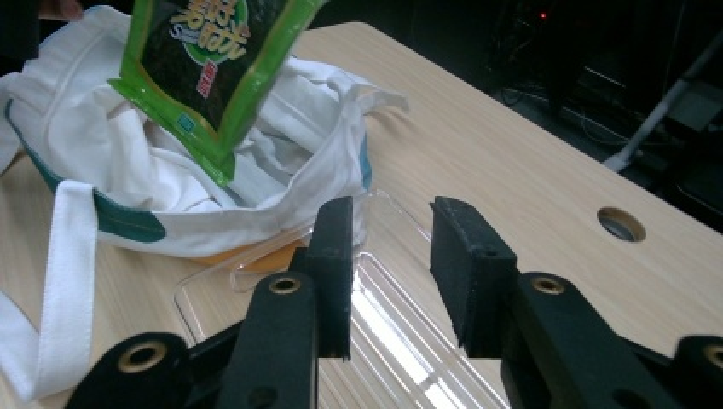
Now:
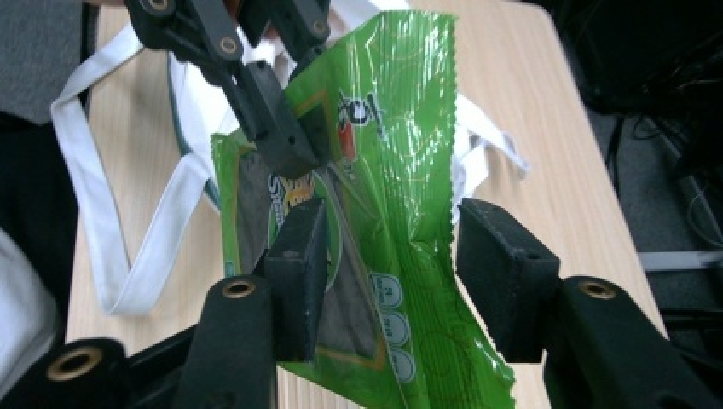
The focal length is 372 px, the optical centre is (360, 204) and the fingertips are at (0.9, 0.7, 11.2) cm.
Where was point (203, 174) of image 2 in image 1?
[87, 188]
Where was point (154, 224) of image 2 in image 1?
[52, 261]
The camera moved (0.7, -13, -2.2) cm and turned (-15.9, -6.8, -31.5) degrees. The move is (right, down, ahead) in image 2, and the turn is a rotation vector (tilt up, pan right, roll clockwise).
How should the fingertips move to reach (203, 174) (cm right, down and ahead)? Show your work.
In image 1: (87, 188)
Lens distortion: small
Without the rotation = (87, 188) rotated by (15.9, 6.8, 31.5) degrees = (201, -46)
Disparity in y = -46 − 174 = -220 px
Pixels from centre = -46 − 204 = -250 px
Depth = (focal length × move down − pixels from centre × move ahead) / disparity = (372 × (-13) − (-250) × (-2.2)) / (-220) = (-4836 − 550) / (-220) = -5386 / (-220) = 24.5 cm
Right of the camera = (x − centre x) × depth / focal length = (203 − 360) × 24.5 / 372 = -10.3 cm
Down from the camera = (y − centre y) × depth / focal length = (174 − 204) × 24.5 / 372 = -2.0 cm
From the fingertips = (right, down, depth) − fingertips = (-10.3, -2.0, 24.5) − (0.9, 0.7, 11.2) = (-11.2, -2.7, 13.3) cm
Between the fingers? no
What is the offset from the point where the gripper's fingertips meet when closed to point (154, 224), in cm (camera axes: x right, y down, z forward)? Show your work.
In image 1: (52, 261)
Lens distortion: small
Without the rotation = (52, 261) rotated by (15.9, 6.8, 31.5) degrees = (146, 8)
Disparity in y = 8 − 224 = -216 px
Pixels from centre = 8 − 204 = -196 px
Depth = (focal length × move down − pixels from centre × move ahead) / disparity = (372 × (-13) − (-196) × (-2.2)) / (-216) = (-4836 − 431.2) / (-216) = -5267.2 / (-216) = 24.4 cm
Right of the camera ≈ -13.7 cm
Down from the camera ≈ 1.3 cm
From the fingertips = (right, down, depth) − fingertips = (-13.7, 1.3, 24.4) − (0.9, 0.7, 11.2) = (-14.6, 0.6, 13.2) cm
Between the fingers? no
